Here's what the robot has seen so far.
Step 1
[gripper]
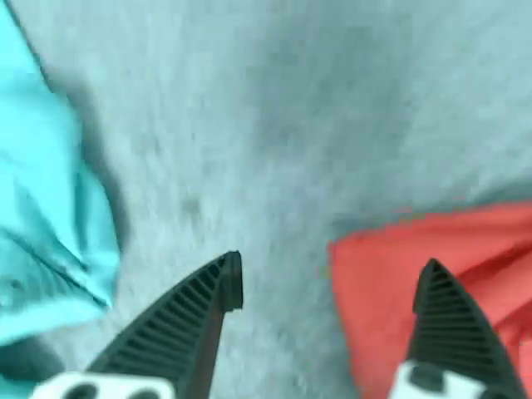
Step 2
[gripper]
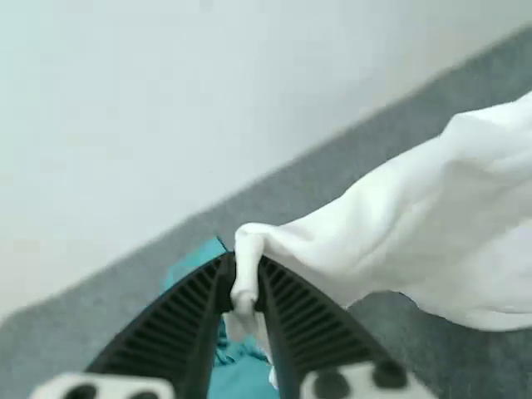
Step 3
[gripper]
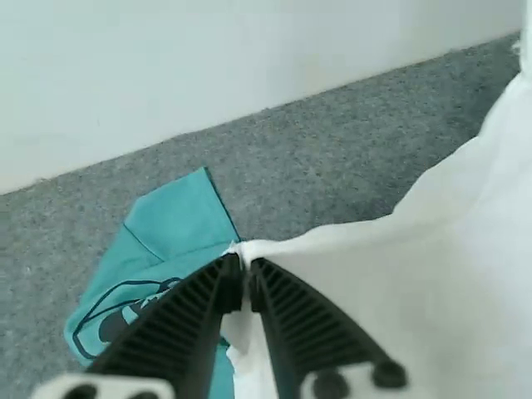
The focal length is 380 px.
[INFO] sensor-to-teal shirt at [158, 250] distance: 318 mm
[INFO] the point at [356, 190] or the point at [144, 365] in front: The point at [144, 365]
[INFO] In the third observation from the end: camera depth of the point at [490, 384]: 72 mm
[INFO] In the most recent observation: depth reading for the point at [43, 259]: 334 mm
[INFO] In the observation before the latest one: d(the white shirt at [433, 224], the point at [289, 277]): 88 mm
